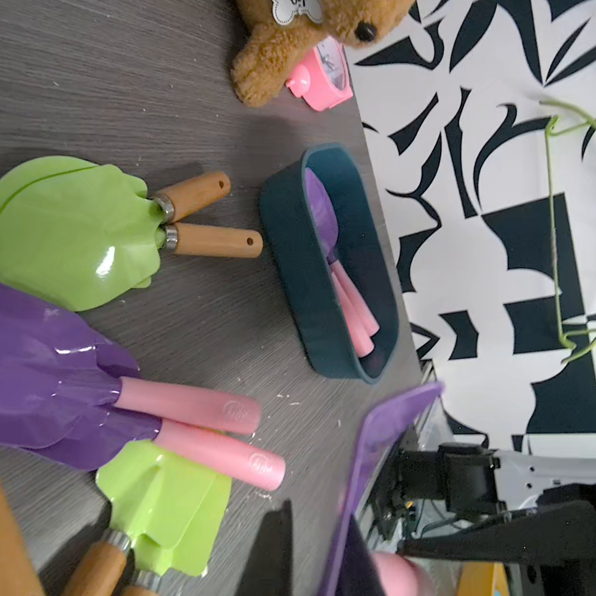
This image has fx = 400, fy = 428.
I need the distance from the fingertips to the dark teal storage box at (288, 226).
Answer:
31.7 cm
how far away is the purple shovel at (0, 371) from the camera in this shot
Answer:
18.1 cm
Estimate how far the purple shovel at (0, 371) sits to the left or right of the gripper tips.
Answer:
left: 13.6 cm
